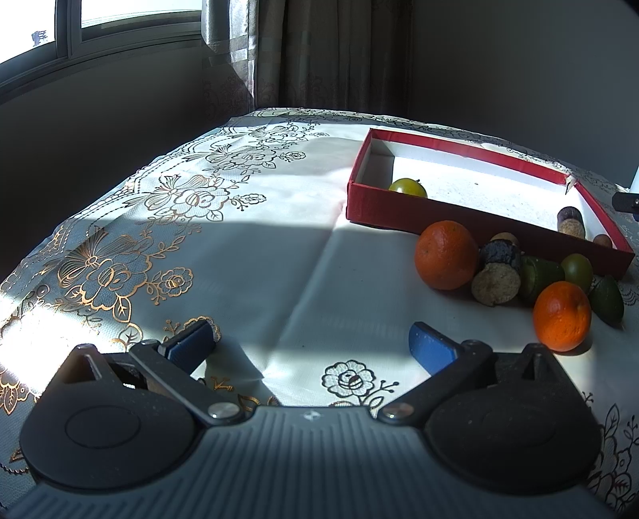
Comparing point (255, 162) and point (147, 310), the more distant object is point (255, 162).
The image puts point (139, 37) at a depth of forty-nine centimetres.
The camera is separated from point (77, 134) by forty-nine centimetres.
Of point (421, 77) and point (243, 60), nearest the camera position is point (243, 60).
